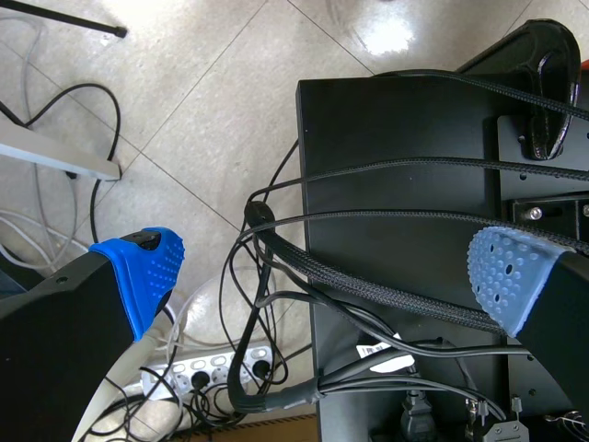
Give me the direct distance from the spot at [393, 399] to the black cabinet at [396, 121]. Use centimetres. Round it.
Approximately 23 centimetres.
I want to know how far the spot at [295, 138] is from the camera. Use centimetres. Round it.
Maybe 79 centimetres.
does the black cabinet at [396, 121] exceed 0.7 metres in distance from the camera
nope
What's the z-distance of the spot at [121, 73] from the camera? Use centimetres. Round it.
Around 76 centimetres.
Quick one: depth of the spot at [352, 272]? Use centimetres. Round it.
Somewhere near 30 centimetres.
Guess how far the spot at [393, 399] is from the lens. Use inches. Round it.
Its depth is about 12 inches.
